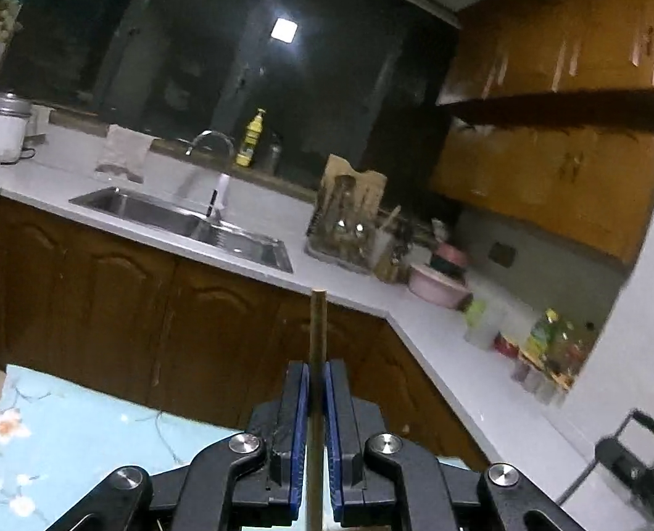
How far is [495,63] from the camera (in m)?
1.321

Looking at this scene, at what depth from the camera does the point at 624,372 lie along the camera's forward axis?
0.686 m

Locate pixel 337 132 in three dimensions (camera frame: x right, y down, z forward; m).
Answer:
(0.056, -0.650, 1.780)

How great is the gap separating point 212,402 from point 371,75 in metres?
1.668

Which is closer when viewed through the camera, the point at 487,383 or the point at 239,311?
the point at 487,383

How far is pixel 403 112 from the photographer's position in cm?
182.7

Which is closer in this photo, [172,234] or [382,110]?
[172,234]

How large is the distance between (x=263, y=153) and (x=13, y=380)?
1.449 meters

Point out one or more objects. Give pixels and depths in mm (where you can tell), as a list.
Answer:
- round wooden chopstick [316,338]
- steel sink [182,224]
- pale blue floral cloth [41,449]: 320 mm

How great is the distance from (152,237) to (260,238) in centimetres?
56.4

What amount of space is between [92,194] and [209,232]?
0.489 meters

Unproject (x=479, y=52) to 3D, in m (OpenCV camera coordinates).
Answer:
(0.708, -0.980, 1.456)

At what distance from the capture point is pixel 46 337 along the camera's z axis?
3.588ft

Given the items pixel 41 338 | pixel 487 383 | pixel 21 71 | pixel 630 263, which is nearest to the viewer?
pixel 630 263

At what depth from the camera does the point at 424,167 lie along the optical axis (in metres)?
1.908

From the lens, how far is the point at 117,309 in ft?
3.679

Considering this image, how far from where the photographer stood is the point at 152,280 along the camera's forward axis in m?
1.119

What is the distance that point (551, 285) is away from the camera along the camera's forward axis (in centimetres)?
127.7
